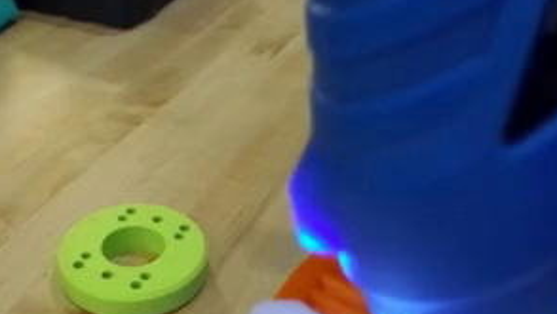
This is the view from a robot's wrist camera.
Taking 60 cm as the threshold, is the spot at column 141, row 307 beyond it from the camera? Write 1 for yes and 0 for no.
0
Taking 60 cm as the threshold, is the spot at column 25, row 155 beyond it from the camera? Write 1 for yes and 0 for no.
0
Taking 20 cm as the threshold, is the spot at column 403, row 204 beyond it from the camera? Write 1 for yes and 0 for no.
0
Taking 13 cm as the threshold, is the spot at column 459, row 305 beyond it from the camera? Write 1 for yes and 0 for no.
0
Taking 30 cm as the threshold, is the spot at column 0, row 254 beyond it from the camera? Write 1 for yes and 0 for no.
1
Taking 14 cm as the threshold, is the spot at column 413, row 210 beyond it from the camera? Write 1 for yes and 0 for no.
0
